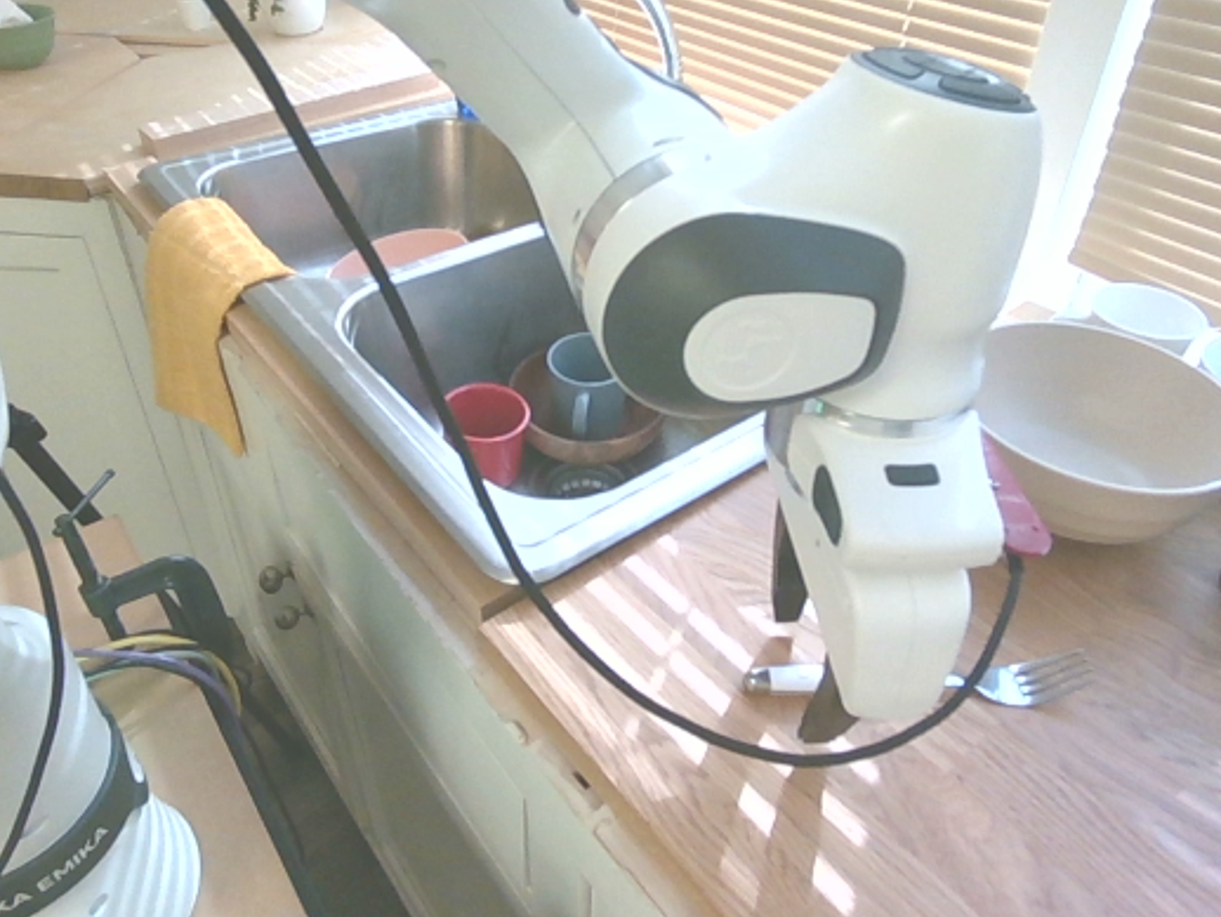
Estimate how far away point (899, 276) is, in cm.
32.3
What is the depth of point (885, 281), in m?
0.319
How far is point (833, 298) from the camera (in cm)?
31.5
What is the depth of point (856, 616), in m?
0.368
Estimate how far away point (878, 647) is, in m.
0.371
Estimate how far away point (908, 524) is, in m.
0.359
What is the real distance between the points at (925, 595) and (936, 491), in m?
0.041
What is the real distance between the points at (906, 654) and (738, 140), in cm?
21.3
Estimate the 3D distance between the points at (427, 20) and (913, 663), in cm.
31.7
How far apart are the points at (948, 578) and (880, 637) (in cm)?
3.6
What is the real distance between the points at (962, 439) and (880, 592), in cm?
7.4
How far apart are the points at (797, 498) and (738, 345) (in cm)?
18.1
